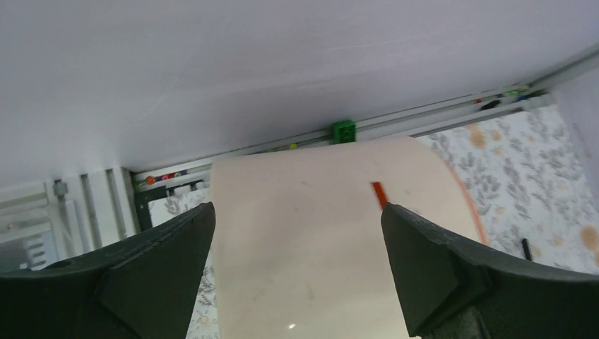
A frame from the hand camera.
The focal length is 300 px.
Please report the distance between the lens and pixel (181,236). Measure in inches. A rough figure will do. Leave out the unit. 4
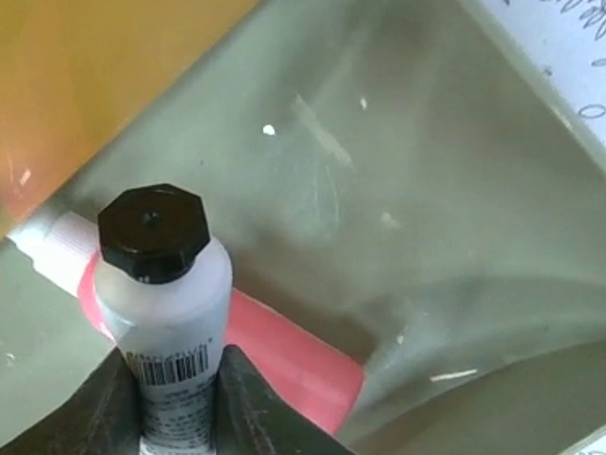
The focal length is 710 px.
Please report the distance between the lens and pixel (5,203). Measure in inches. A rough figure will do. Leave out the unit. 5
